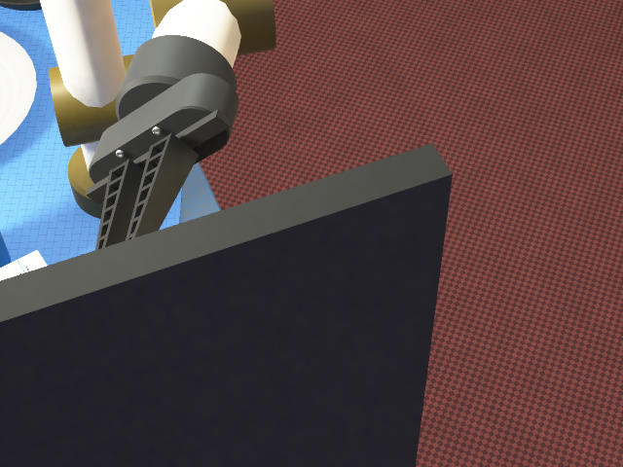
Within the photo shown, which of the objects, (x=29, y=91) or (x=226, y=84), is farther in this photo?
(x=29, y=91)

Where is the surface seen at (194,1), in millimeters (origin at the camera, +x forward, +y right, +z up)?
(675, -75, 149)

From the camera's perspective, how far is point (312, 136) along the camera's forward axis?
7.682ft

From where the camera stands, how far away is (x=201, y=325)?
0.464 metres

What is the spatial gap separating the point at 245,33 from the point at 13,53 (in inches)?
20.72

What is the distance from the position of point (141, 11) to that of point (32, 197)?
11.53 inches

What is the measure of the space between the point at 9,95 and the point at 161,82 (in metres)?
0.544

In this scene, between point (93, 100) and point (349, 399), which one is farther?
point (93, 100)

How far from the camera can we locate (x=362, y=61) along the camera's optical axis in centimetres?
249.3

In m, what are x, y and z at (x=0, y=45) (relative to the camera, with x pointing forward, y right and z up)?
(1.146, -0.338, 0.205)

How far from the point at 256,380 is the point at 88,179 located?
53.1 cm

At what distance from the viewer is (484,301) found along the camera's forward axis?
205.3 centimetres

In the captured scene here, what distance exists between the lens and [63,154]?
1069mm

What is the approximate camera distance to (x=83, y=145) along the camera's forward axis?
0.970m

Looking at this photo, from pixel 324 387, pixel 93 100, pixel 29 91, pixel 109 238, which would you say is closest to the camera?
pixel 324 387

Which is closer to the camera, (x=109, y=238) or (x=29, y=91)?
(x=109, y=238)

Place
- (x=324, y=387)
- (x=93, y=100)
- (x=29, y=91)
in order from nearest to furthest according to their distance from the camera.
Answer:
1. (x=324, y=387)
2. (x=93, y=100)
3. (x=29, y=91)

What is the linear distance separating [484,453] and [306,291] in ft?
4.759

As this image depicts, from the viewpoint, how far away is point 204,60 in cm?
63.6

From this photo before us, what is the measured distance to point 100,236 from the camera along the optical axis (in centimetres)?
59.3

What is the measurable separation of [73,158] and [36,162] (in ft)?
0.214

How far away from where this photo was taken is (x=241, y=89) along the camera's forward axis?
8.006 ft

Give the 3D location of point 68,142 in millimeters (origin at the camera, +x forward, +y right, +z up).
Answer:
(934, -215, 81)
